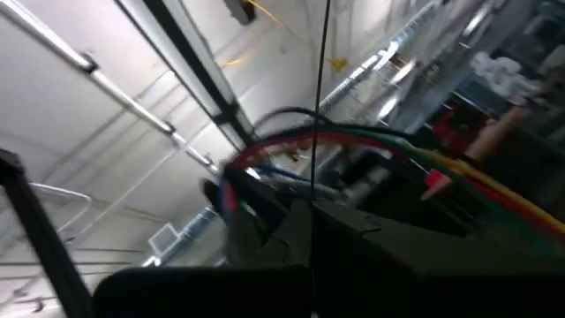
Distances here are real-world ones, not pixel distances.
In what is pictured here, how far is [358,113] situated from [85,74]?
13.168 feet

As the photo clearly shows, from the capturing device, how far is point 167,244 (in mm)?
3724

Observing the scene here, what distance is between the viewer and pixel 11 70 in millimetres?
1661

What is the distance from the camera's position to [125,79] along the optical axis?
2.17 metres

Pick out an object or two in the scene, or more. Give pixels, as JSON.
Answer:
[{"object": "cables", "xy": [460, 168]}]

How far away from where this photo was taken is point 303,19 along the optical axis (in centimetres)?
302.4

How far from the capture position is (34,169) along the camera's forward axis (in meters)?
2.14

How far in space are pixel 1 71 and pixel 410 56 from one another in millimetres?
5112

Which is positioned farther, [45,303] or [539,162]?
[45,303]

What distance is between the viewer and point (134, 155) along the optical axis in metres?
2.73

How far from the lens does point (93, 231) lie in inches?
118.12

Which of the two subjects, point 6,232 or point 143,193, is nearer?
point 6,232

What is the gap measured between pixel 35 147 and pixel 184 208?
6.711 ft

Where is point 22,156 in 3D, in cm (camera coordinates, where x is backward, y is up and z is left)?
(-201.9, 3.0, 186.5)

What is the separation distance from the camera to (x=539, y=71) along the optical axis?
8.886 feet

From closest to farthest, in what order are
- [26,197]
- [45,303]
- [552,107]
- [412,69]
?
[26,197]
[552,107]
[45,303]
[412,69]

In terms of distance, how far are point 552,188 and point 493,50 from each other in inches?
121.79

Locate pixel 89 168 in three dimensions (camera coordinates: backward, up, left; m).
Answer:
(-2.471, -0.064, 1.693)
